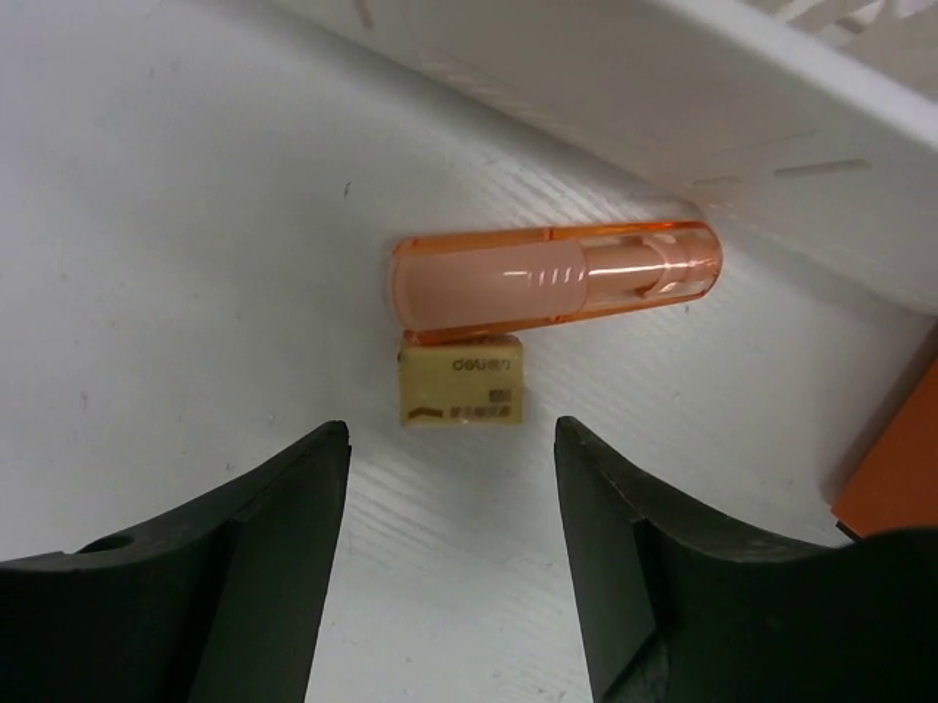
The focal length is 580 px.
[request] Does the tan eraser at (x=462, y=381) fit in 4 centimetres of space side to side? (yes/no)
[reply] yes
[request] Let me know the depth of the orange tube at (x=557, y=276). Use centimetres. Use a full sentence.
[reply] In camera coordinates, the orange tube at (x=557, y=276) has a depth of 14.3 centimetres.
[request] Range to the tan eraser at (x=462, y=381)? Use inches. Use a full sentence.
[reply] Along the camera's viewing axis, the tan eraser at (x=462, y=381) is 5.9 inches out.
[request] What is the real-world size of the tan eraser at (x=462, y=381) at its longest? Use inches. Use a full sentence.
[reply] The length of the tan eraser at (x=462, y=381) is about 1.3 inches.
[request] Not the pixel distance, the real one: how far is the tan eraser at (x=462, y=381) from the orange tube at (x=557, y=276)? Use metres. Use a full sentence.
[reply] Measured in 3D, the distance from the tan eraser at (x=462, y=381) to the orange tube at (x=557, y=276) is 0.036 metres.
